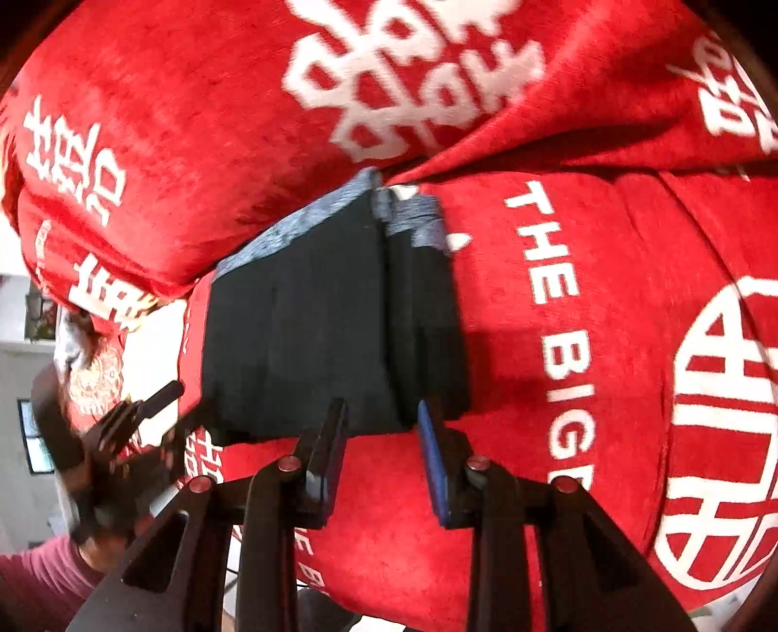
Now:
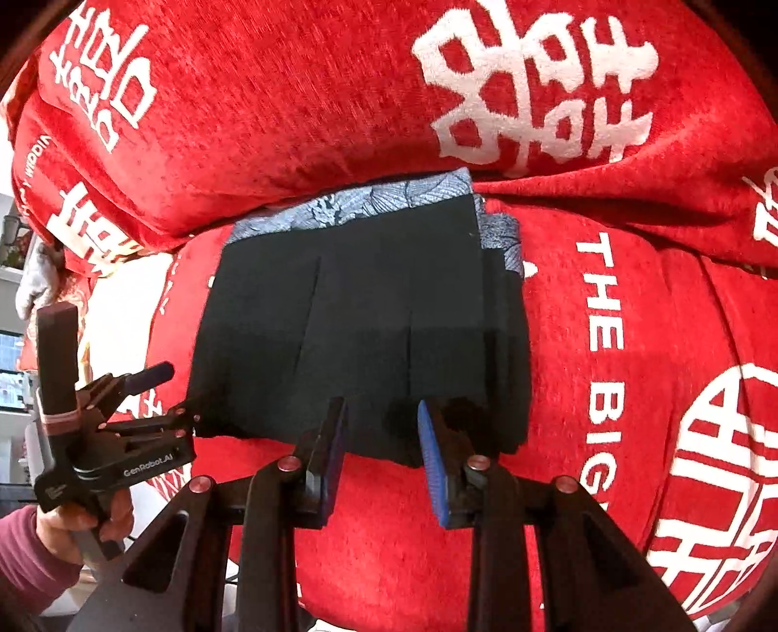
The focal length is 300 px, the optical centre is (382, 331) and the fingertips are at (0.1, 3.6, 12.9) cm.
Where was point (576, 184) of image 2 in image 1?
[481, 144]
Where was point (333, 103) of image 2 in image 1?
[252, 148]
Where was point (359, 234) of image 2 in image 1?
[297, 252]
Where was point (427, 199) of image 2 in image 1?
[338, 205]
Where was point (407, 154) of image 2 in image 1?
[327, 170]
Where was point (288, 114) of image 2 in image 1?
[224, 167]
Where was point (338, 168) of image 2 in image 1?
[283, 198]
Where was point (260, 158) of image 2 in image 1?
[220, 206]
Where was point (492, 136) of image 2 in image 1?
[388, 130]
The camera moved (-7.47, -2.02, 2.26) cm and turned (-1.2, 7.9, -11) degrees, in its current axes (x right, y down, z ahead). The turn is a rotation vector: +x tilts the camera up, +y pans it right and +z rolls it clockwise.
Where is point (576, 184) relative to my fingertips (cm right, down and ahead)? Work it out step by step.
Match in image 1: (481, 144)
Lens distortion: too large to triangulate
Depth by eye ≈ 18.8 cm
Right of the camera ≈ 16.2 cm
Down from the camera ≈ -12.2 cm
Offset = (right, down, depth) - fingertips = (16.2, -12.2, 18.8) - (0.1, 3.6, 12.9) = (16.1, -15.8, 5.9) cm
Between the fingers? no
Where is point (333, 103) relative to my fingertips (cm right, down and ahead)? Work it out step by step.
Match in image 1: (252, 148)
Lens distortion: too large to triangulate
Depth by eye ≈ 17.2 cm
Right of the camera ≈ -3.6 cm
Down from the camera ≈ -16.9 cm
Offset = (right, down, depth) - fingertips = (-3.6, -16.9, 17.2) - (0.1, 3.6, 12.9) = (-3.7, -20.5, 4.3) cm
Between the fingers? no
